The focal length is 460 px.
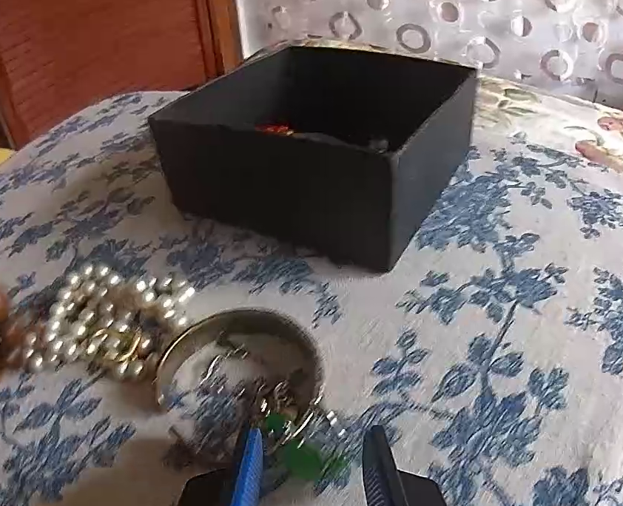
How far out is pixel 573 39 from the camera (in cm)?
156.5

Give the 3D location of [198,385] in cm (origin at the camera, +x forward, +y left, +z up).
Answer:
(15.5, 4.1, -4.6)

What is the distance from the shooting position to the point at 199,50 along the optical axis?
1.284 meters

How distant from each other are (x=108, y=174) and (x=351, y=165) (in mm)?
202

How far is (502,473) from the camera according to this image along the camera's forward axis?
0.119 metres

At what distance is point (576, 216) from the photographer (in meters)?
0.217

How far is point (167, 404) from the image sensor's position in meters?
0.149

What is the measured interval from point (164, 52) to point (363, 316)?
1.235 meters

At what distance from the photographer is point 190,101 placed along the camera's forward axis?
227 millimetres

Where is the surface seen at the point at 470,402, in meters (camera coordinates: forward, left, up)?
(0.141, -0.054, -0.049)

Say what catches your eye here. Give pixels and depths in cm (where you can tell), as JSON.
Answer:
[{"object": "pearl strand", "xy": [108, 314]}, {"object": "silver bangle", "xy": [241, 354]}, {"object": "blue floral bedspread", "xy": [611, 391], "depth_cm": 13.6}, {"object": "green pendant", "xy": [300, 458], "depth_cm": 11.9}]

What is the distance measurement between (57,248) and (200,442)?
0.159m

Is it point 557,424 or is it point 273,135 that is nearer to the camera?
point 557,424

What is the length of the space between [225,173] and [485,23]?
1978mm

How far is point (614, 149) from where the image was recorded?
2.962 ft

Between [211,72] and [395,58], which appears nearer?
[395,58]

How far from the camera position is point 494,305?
17.3cm

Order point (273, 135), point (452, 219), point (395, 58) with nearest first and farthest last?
1. point (273, 135)
2. point (452, 219)
3. point (395, 58)
